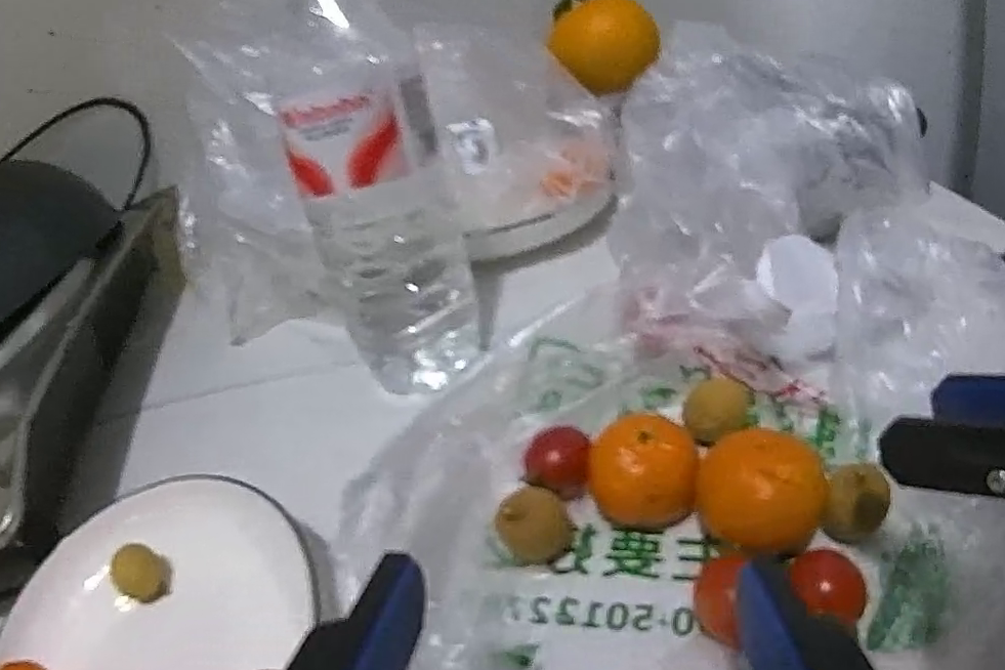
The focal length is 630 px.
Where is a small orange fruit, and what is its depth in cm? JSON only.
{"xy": [643, 458], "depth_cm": 21.0}
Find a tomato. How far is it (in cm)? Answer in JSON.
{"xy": [558, 454], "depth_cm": 22.9}
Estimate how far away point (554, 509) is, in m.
0.214
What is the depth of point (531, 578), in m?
0.216
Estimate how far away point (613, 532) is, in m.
0.227
